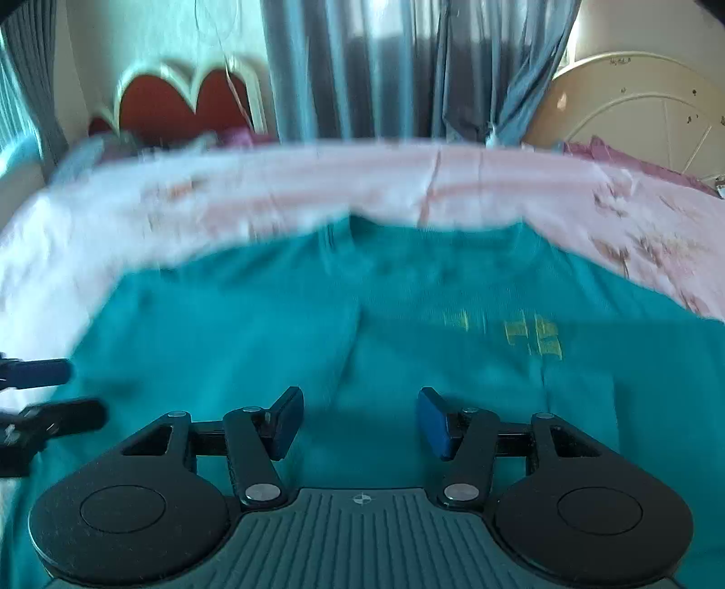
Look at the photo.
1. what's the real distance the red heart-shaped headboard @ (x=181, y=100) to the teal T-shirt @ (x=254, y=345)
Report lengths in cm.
180.2
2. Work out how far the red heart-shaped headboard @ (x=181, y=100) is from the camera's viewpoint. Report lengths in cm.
130.6
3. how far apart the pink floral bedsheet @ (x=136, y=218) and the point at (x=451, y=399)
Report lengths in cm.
40.2
